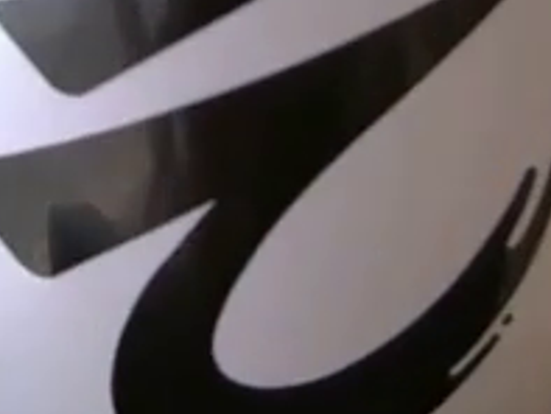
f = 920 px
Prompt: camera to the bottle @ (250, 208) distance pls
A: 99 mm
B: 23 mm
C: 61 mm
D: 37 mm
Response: C

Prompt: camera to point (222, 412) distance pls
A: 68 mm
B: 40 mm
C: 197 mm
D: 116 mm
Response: A

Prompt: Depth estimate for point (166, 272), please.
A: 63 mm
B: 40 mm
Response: A

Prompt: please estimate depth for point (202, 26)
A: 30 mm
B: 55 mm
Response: B

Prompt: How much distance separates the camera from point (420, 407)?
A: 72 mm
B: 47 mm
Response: A

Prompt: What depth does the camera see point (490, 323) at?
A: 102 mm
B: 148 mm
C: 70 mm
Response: C

